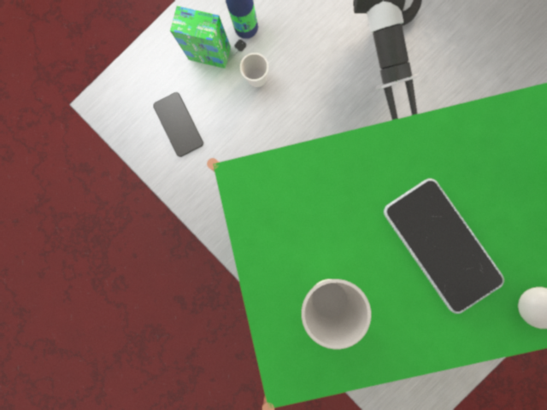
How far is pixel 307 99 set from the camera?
1.109 meters

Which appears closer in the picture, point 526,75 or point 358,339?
point 358,339

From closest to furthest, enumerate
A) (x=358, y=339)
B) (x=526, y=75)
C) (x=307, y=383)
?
(x=358, y=339), (x=307, y=383), (x=526, y=75)

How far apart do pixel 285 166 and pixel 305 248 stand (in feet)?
0.323

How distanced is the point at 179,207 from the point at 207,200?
0.071 metres

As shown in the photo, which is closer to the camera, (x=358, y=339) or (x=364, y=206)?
(x=358, y=339)

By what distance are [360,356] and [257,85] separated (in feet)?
2.457

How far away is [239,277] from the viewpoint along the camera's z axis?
0.539 metres

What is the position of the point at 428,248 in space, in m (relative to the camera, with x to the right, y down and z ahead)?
(0.176, 0.050, 0.521)

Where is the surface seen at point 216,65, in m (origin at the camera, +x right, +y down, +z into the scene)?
(-0.138, -0.339, 1.114)

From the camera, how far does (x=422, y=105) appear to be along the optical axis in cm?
109.2

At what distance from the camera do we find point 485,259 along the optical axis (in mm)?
517

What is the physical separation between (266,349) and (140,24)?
5.256ft

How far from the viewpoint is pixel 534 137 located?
20.85 inches

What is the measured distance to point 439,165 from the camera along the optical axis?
0.534 metres

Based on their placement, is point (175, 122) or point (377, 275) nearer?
point (377, 275)

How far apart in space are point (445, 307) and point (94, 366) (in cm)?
154.8

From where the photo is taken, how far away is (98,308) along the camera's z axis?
172.4 centimetres

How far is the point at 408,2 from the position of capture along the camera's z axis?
3.392 ft

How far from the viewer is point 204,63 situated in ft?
3.691

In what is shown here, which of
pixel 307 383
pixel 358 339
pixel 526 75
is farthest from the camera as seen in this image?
pixel 526 75

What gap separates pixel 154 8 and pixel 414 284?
64.52 inches

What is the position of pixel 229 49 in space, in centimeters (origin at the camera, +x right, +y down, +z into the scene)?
(-10.7, -38.0, 111.7)
